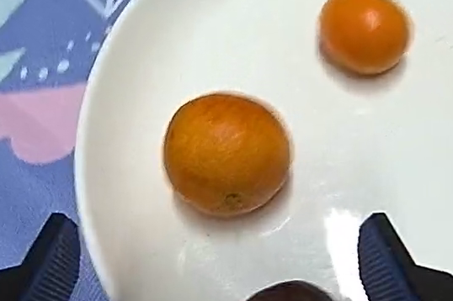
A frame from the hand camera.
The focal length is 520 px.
### Edge to edge, how wide is the small orange @ (226, 145)? Reply in plain English.
The small orange @ (226, 145) measures 4.4 centimetres across.

### Which has the larger depth value, the small orange @ (226, 145) or the white plate? Reply in plain English.
Of the small orange @ (226, 145) and the white plate, the camera is farther from the white plate.

### Calculate the distance from the white plate @ (436, 142) to the small orange @ (226, 145). Reply in plain English.
The white plate @ (436, 142) and the small orange @ (226, 145) sit about 9.2 centimetres from each other.

